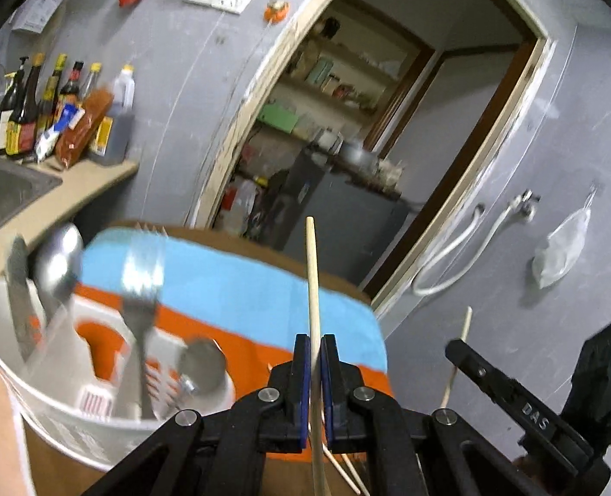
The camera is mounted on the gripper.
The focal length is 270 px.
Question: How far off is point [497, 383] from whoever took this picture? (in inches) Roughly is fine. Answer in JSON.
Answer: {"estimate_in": 5}

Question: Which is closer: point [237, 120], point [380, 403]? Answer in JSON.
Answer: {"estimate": "point [380, 403]"}

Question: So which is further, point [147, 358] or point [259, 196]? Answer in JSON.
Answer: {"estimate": "point [259, 196]"}

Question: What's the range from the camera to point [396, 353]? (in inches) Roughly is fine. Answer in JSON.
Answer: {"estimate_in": 38}

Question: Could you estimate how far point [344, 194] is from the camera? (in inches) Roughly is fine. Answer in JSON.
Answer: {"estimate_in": 44}

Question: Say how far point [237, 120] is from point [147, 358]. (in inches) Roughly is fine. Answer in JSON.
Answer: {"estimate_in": 24}

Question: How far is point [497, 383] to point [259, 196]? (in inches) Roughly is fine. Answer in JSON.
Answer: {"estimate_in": 67}

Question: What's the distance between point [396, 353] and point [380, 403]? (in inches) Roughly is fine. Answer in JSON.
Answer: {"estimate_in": 41}

